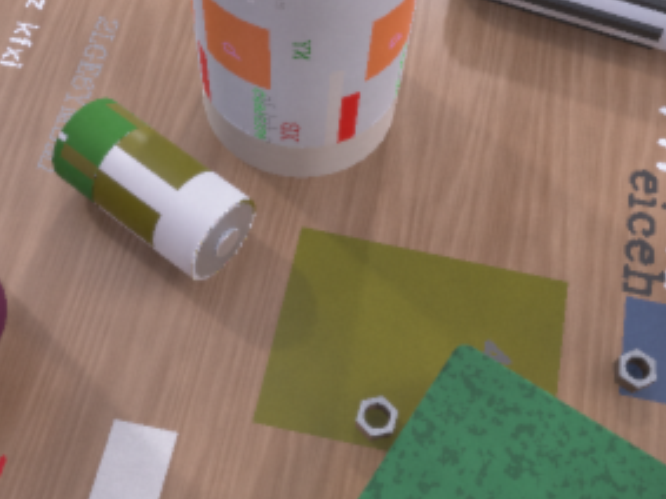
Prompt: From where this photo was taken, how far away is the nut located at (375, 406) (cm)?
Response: 22.0 cm.

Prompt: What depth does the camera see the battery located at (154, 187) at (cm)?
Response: 22.1 cm.

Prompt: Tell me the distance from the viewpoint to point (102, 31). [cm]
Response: 27.6 cm.

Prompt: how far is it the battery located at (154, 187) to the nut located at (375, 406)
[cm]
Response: 8.0 cm.

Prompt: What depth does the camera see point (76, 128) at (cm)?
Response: 22.8 cm.

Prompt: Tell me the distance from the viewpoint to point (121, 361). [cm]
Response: 22.4 cm.

